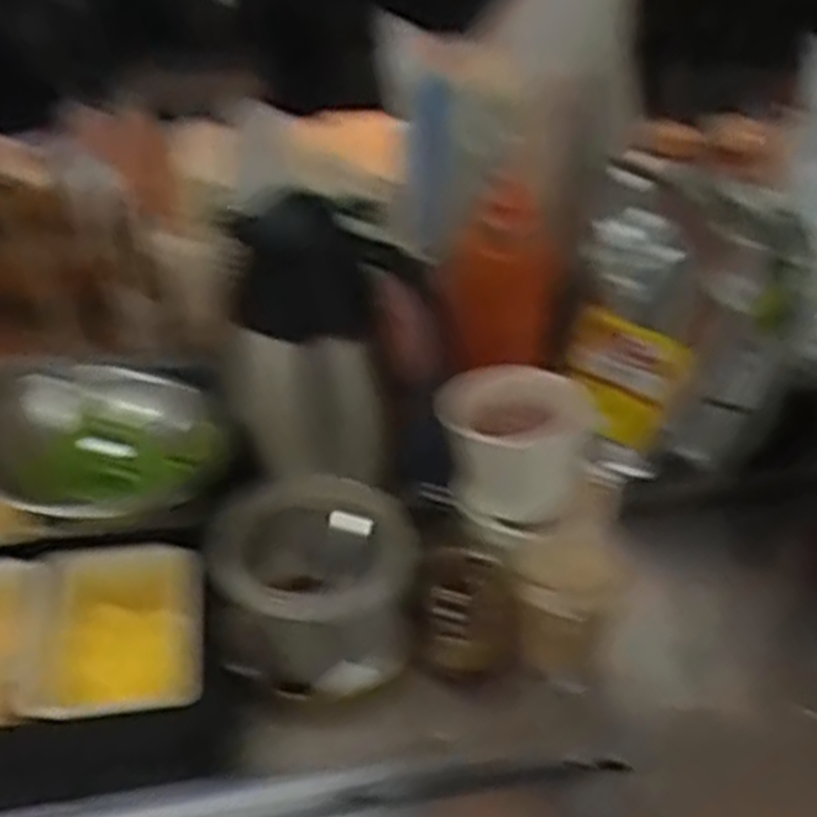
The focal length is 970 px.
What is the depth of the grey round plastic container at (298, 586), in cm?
67.7
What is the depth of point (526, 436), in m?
0.669
